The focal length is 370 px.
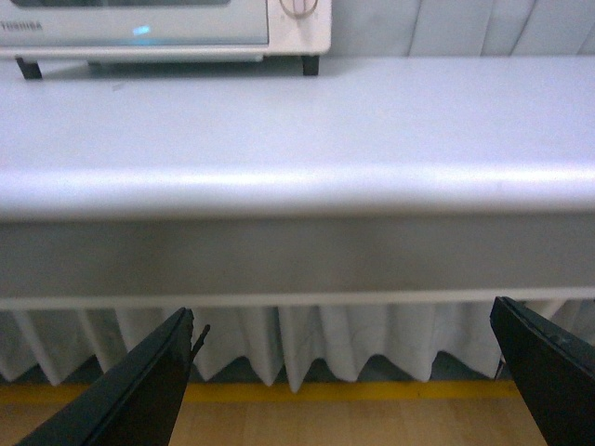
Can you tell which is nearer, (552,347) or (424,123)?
(552,347)

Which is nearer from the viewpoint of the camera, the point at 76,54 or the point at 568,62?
the point at 76,54

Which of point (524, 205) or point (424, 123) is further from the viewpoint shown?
point (424, 123)

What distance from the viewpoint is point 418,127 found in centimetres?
28.7

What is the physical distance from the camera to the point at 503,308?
3.74 inches

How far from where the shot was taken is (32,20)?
38.9 cm

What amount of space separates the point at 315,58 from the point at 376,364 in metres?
0.75

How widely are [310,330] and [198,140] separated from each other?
67.7cm

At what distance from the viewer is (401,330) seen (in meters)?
0.84

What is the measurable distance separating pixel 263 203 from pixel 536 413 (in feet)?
0.50

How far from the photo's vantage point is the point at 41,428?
0.204 feet

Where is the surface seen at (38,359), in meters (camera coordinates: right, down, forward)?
(-0.597, 0.303, 0.843)

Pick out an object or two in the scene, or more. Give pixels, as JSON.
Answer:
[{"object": "cream-white oven", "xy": [157, 28]}, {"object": "white table", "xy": [307, 130]}]

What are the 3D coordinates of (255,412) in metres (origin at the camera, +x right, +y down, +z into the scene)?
(-0.101, 0.435, 0.866)

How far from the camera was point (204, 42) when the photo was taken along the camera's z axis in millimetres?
405

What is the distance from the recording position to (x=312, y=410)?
0.87 m

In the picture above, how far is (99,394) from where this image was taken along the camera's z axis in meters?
0.07

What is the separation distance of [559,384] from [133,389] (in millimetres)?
87
